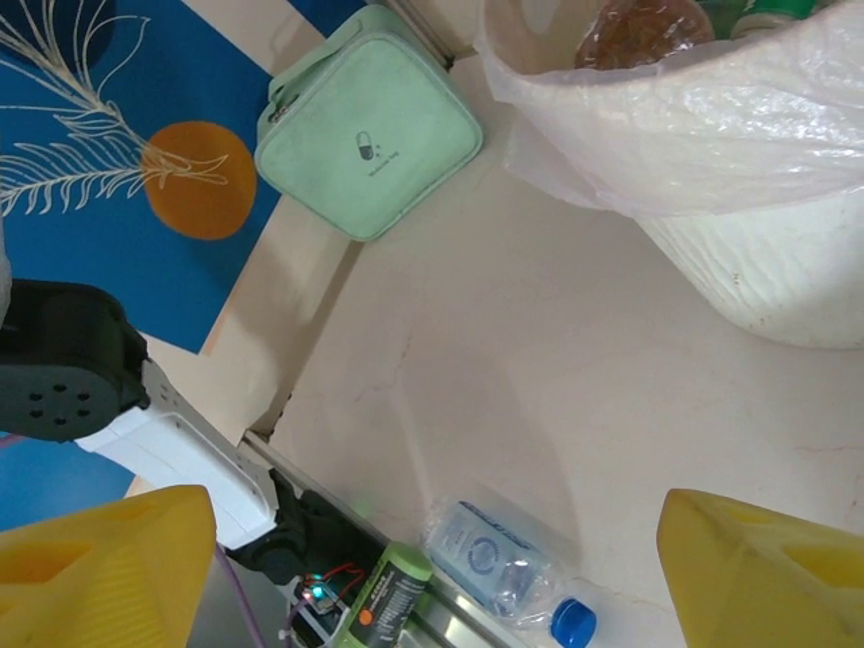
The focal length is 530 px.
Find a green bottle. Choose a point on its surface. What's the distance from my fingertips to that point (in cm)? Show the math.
Where the fingertips would meet: pixel (437, 513), depth ≈ 9.4 cm
Green bottle: pixel (392, 593), depth ≈ 47.8 cm
Forward = object depth - fingertip depth = 47.8 - 9.4 = 38.4 cm
Right of the fingertips ≈ -3.5 cm
Down from the fingertips ≈ 21.0 cm
Straight-line distance = √(forward² + right² + down²) = √(38.4² + (-3.5)² + 21.0²) = 43.9 cm
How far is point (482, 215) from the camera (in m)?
0.685
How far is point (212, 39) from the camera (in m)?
0.714
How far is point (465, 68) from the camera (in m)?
0.873
